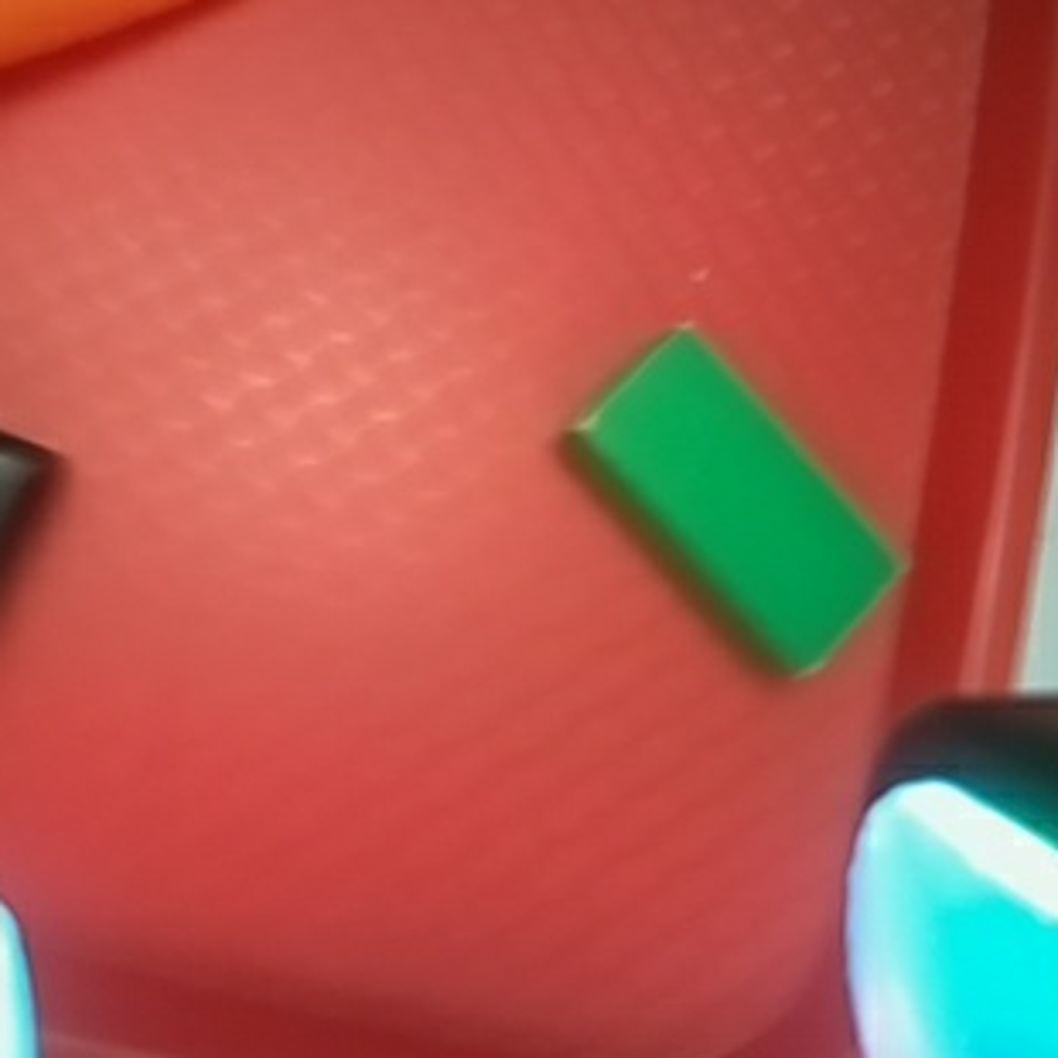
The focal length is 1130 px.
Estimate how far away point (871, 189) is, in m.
0.244
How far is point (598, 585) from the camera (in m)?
0.224
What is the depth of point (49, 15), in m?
0.209
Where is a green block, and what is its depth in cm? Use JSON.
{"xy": [687, 448], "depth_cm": 21.6}
